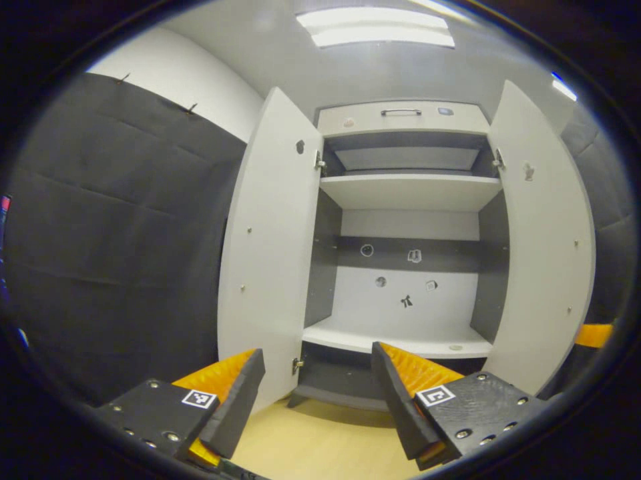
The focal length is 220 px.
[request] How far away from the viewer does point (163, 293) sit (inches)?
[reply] 35 in
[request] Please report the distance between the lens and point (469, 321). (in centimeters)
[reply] 56 cm
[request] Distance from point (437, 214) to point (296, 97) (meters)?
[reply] 2.18 m
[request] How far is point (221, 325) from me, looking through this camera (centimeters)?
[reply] 29 cm
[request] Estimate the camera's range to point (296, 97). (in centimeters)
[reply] 187 cm
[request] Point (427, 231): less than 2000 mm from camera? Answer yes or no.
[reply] Yes
